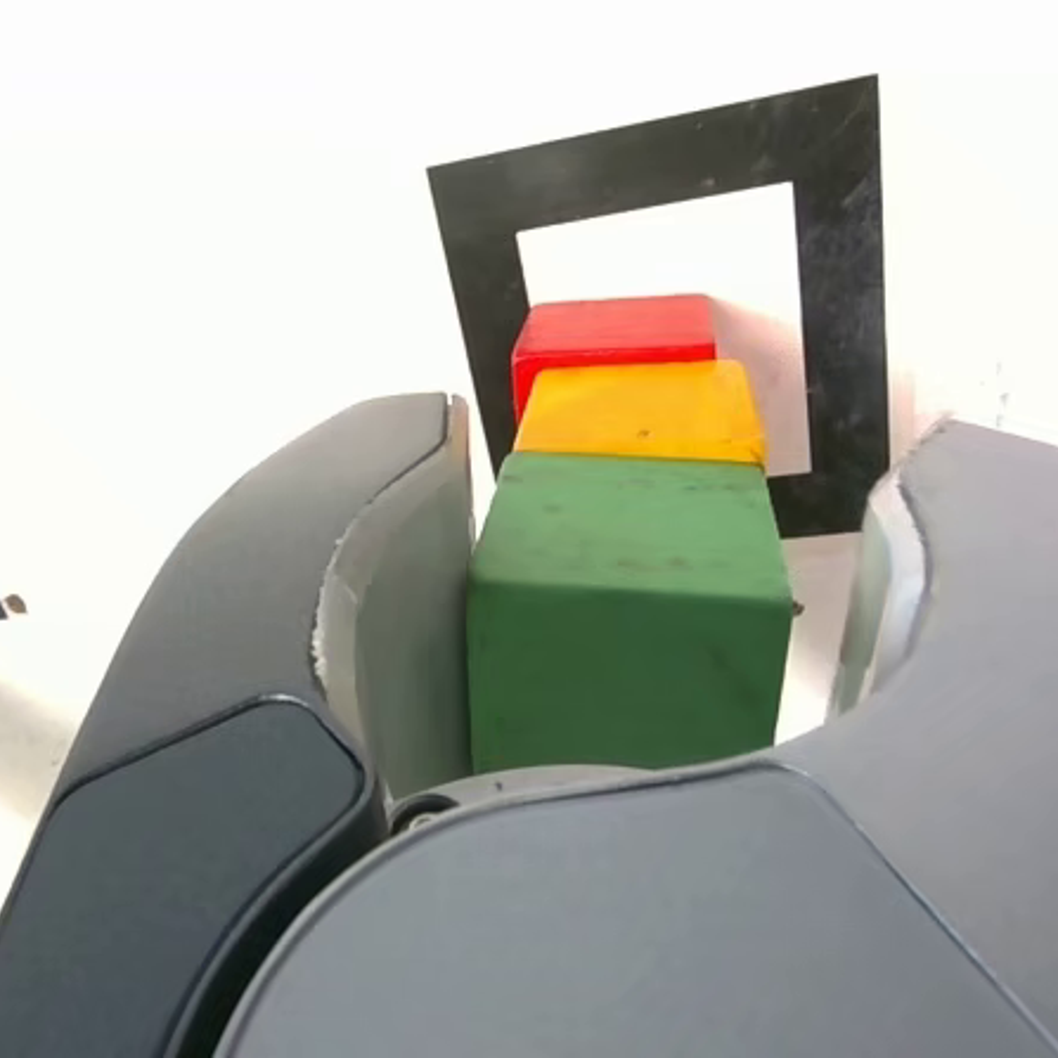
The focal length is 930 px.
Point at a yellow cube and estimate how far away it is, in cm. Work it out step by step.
Location: (633, 408)
Opposite edges: (528, 400), (755, 413)
Span in the image = √((755 − 528)² + (413 − 400)²) = 227 px
Real span ≈ 4.0 cm
Depth = focal length × real span / span in the image = 930 × 4.0 / 227 = 16.4 cm
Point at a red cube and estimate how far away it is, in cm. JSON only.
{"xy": [633, 330], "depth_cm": 19.4}
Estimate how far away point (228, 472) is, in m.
0.260
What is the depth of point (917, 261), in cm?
20.3
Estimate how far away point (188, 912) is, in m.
0.060
